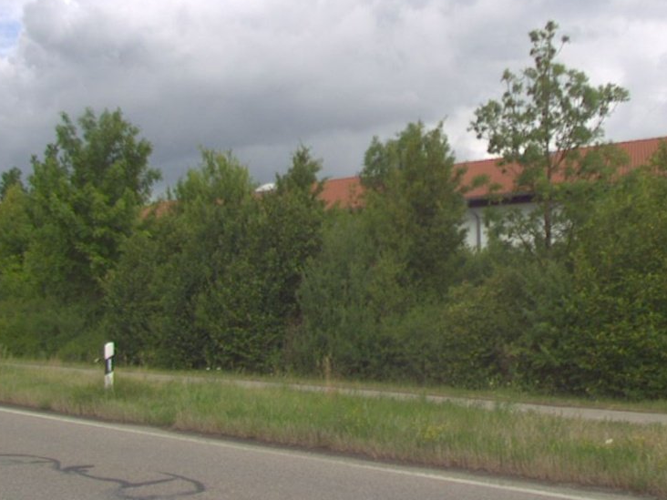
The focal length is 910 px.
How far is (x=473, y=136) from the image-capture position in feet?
62.6

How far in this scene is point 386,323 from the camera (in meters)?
20.3

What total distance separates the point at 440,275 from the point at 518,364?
452 centimetres

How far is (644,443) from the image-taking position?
375 inches

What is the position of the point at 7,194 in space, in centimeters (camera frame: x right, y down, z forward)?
(-1635, -268, 4585)

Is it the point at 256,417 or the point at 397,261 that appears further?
the point at 397,261

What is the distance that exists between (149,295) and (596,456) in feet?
60.9

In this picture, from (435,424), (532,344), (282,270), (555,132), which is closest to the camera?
(435,424)

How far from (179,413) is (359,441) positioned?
11.3 ft

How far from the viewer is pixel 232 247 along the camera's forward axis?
2406cm

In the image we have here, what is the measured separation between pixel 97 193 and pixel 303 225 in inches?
406

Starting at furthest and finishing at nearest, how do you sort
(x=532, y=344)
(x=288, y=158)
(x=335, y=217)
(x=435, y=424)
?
(x=288, y=158), (x=335, y=217), (x=532, y=344), (x=435, y=424)

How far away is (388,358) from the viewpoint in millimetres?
19411

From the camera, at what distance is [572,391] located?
1671 centimetres

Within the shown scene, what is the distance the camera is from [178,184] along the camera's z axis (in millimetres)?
32847

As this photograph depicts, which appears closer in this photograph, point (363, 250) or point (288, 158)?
point (363, 250)

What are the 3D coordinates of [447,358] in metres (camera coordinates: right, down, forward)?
(2.30, 2.11, 18.13)

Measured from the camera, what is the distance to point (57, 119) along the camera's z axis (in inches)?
1225

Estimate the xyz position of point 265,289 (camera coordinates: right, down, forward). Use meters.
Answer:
(-1.69, 0.96, 22.53)

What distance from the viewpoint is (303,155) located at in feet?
89.1

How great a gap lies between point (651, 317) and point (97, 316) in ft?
65.0

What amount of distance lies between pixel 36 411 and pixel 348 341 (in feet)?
25.9

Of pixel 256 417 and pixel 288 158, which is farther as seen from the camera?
pixel 288 158
